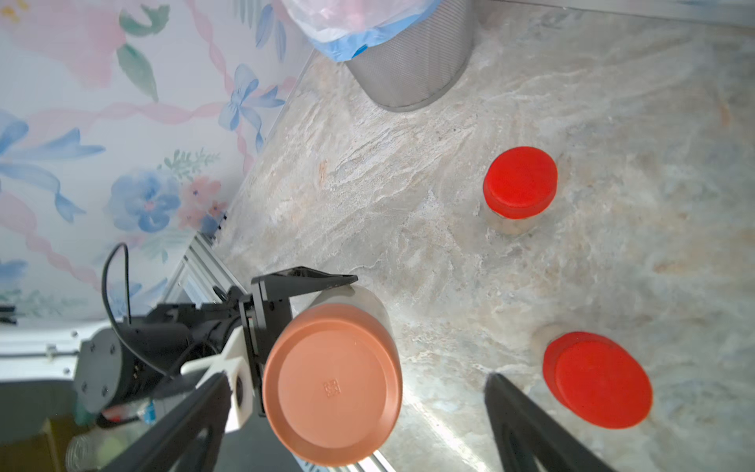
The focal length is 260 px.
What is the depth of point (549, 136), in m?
0.39
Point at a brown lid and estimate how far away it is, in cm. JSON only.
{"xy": [331, 382], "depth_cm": 15.0}
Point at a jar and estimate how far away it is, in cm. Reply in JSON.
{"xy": [520, 184], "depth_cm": 28.0}
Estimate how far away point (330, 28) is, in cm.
31.8
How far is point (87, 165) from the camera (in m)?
0.49
